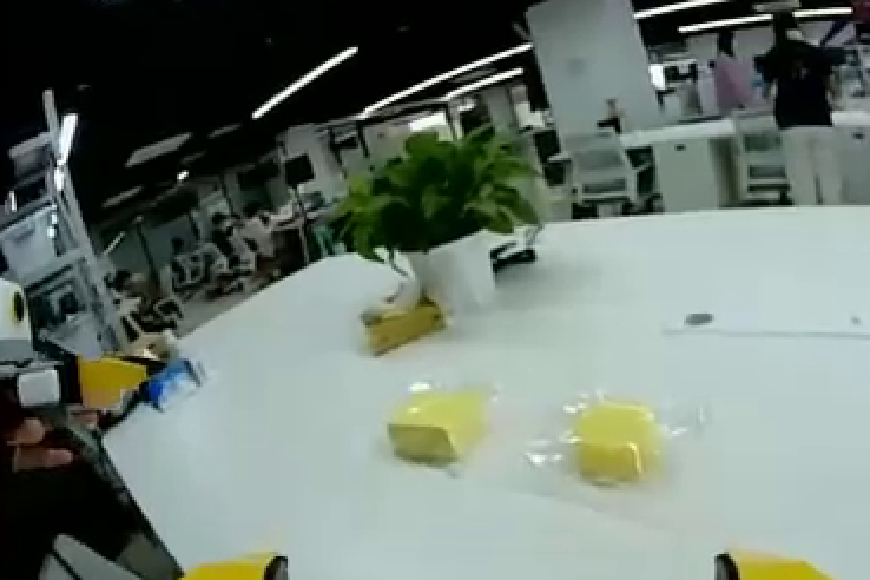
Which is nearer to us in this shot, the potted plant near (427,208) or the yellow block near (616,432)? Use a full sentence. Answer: Of the potted plant near (427,208) and the yellow block near (616,432), nearest the camera position is the yellow block.
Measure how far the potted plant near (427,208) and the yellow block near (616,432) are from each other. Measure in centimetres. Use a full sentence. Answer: The potted plant near (427,208) and the yellow block near (616,432) are 48.5 cm apart.
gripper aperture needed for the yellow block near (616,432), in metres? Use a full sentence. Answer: The true width of the yellow block near (616,432) is 0.073 m.
